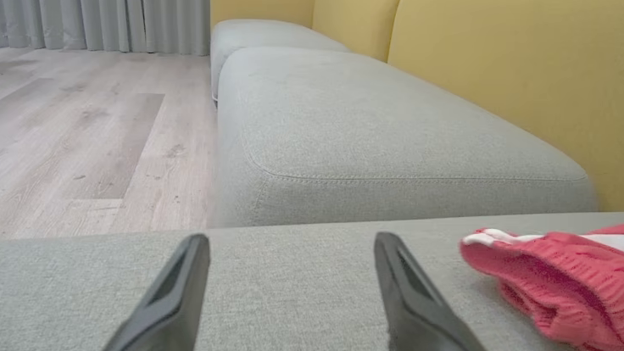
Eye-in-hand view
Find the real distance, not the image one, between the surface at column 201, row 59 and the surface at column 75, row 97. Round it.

About 129 cm

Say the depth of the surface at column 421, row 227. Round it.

About 35 cm

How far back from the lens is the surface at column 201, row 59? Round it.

About 311 cm

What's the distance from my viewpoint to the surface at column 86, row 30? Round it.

About 314 cm

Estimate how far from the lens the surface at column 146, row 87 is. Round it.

About 224 cm

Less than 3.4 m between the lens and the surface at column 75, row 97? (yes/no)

Yes

